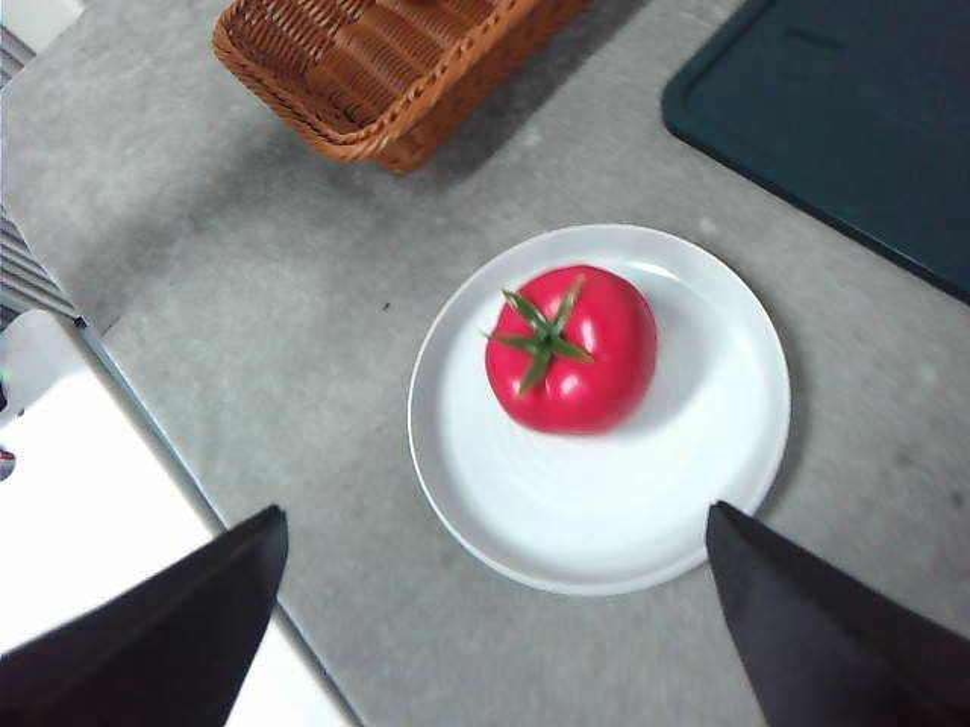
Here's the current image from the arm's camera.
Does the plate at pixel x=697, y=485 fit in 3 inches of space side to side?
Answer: nope
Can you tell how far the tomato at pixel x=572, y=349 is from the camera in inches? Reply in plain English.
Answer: Looks like 11.4 inches.
